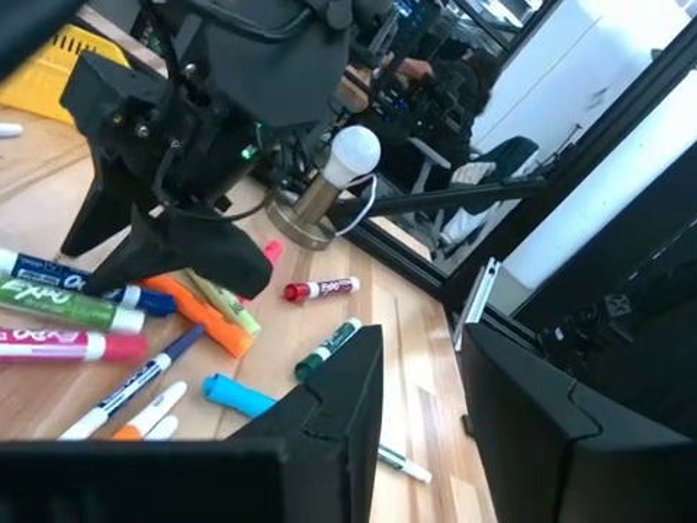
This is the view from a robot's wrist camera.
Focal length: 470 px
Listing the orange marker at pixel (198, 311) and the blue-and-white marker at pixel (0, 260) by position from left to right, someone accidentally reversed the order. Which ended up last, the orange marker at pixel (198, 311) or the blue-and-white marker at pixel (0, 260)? the blue-and-white marker
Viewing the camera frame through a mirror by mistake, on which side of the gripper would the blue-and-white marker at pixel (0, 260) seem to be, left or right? right
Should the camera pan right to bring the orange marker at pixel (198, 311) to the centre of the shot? no
